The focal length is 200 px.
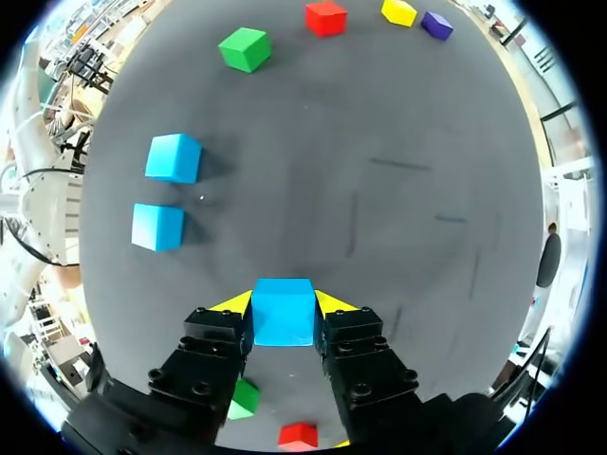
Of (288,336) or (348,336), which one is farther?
(288,336)

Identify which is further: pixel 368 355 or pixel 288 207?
pixel 288 207

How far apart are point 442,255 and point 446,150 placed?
8.7 centimetres

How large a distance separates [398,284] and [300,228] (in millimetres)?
84

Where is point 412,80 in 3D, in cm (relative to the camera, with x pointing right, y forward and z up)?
(11.1, 12.3, 12.9)

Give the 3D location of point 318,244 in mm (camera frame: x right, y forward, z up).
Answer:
(18, 131, -15)

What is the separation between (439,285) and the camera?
0.12 meters

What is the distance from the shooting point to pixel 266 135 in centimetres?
13.4

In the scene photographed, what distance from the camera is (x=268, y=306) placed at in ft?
0.30

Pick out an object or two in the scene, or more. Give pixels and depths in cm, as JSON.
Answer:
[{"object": "blue cube", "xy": [283, 311], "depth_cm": 9.2}]

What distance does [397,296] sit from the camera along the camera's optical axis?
0.413 ft

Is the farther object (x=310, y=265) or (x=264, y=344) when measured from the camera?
(x=310, y=265)

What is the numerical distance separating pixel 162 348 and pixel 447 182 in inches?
12.00

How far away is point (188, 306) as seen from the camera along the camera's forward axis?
140 millimetres

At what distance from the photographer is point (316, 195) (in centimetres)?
13.1

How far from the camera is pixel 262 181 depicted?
5.29 inches

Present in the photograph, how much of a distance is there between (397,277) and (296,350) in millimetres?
94

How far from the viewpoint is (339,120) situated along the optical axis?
0.426 feet
